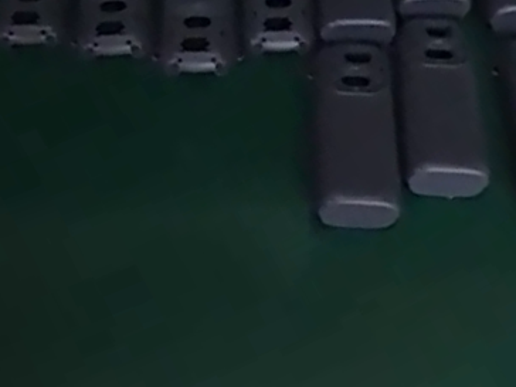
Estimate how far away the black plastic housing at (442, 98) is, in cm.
44.2
